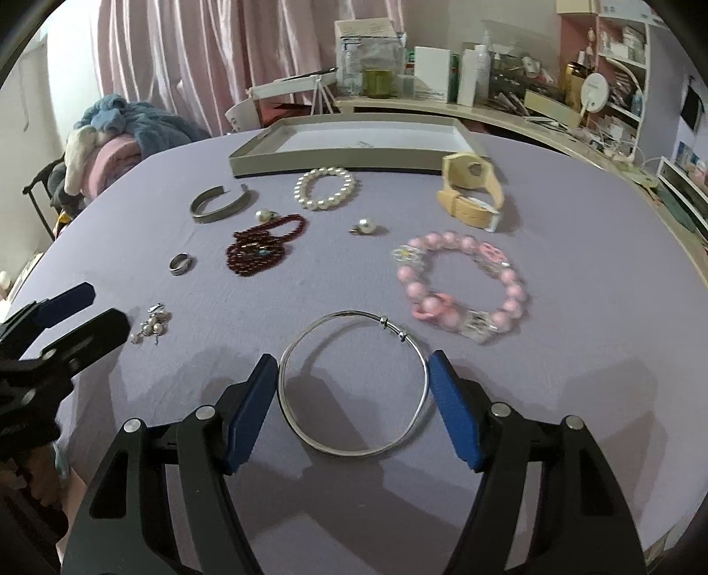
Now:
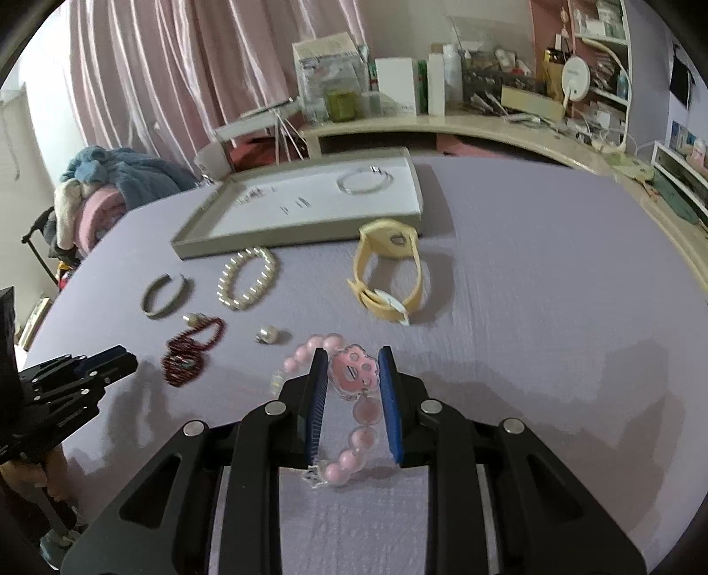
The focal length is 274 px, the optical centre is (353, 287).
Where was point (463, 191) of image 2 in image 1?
[506, 158]
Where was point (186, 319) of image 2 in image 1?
[258, 214]
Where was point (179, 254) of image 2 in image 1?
[234, 171]
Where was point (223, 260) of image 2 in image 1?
[289, 176]
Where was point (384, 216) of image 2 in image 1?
[458, 154]
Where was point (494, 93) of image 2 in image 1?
[518, 94]
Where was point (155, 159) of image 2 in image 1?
[175, 117]
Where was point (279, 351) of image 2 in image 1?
[381, 242]
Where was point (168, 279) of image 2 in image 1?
[222, 191]
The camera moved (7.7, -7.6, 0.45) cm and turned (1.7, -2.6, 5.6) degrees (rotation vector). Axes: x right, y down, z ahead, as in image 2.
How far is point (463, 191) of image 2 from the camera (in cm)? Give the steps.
In image 1: (506, 158)
Lens distortion: too large to triangulate
Estimated depth ≈ 30.3 cm
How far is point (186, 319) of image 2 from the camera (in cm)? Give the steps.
In image 1: (258, 214)
Lens distortion: too large to triangulate
Estimated depth ≈ 21.4 cm
